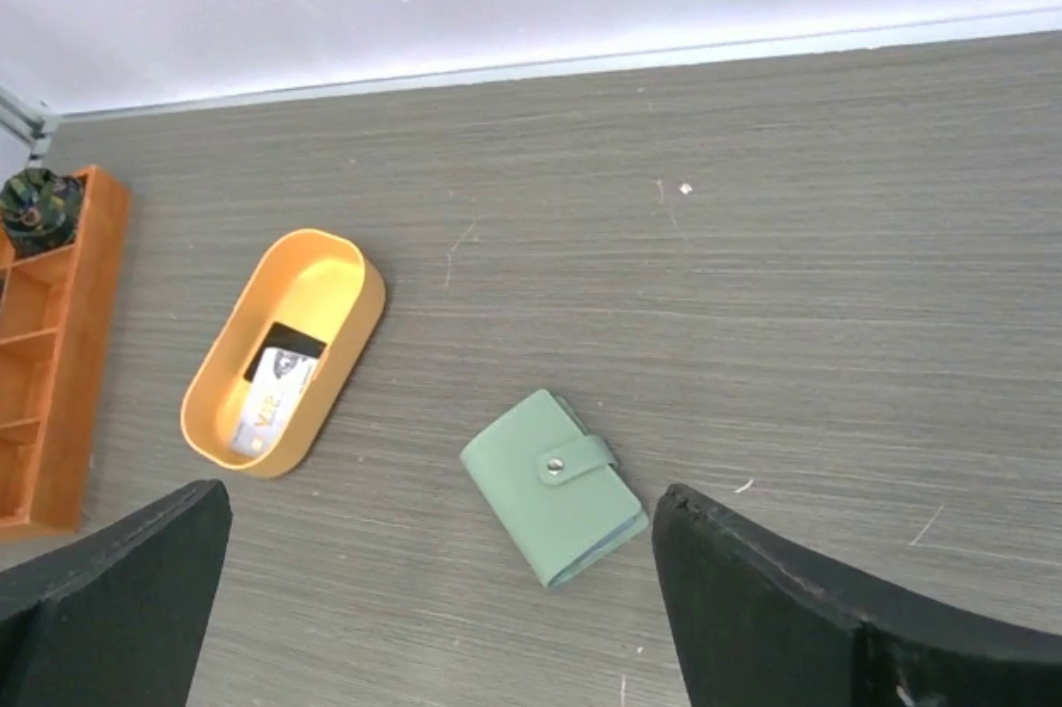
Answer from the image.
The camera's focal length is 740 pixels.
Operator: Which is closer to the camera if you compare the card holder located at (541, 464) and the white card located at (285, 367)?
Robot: The card holder, by the look of it.
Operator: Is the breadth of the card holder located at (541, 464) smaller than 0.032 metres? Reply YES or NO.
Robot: NO
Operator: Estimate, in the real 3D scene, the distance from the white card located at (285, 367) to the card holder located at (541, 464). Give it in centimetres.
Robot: My estimate is 23.0 centimetres.
